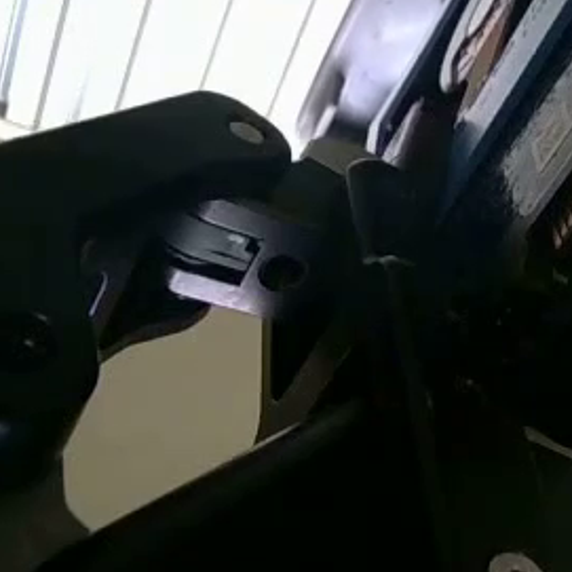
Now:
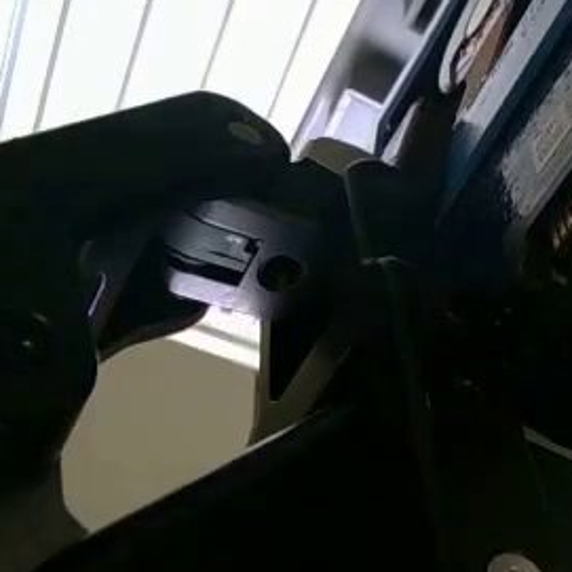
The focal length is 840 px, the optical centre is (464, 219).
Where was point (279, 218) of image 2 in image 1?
on the gripper
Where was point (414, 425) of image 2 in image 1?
on the gripper
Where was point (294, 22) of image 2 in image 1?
out of view
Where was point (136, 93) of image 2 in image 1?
out of view
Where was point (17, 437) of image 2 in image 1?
on the gripper
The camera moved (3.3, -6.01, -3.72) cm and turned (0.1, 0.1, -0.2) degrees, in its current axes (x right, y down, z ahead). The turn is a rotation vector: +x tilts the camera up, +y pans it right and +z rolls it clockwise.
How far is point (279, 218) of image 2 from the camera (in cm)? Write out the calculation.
Match in image 1: it moves with the camera, so can't triangulate
Estimated depth ≈ 10.7 cm
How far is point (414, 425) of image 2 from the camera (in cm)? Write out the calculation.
Match in image 1: it moves with the camera, so can't triangulate
Estimated depth ≈ 7.8 cm
